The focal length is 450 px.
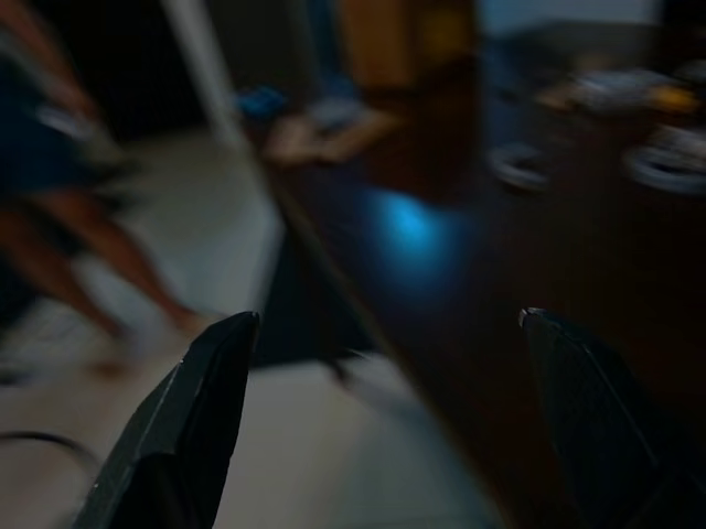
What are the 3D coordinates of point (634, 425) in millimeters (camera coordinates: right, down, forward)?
(45, 26, 70)

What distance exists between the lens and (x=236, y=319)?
0.105 m

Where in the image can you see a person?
(102, 237)

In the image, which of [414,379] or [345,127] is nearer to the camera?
[414,379]

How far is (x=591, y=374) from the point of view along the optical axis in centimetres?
8.1

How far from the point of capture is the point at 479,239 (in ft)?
1.059

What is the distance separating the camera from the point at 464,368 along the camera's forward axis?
0.760 feet

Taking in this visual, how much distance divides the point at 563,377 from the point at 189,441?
0.072m

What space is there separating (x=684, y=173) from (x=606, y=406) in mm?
339

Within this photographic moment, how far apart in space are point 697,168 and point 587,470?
13.60 inches

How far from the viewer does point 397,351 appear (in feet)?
0.838

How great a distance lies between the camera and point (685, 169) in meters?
0.333

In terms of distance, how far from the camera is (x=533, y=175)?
14.92 inches

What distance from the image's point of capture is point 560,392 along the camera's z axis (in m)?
0.090

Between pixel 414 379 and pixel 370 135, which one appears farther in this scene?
pixel 370 135

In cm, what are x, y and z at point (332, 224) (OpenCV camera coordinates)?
(-1.6, -3.1, 39.4)

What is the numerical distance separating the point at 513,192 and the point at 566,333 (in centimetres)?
29.6

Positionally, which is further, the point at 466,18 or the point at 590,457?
the point at 466,18
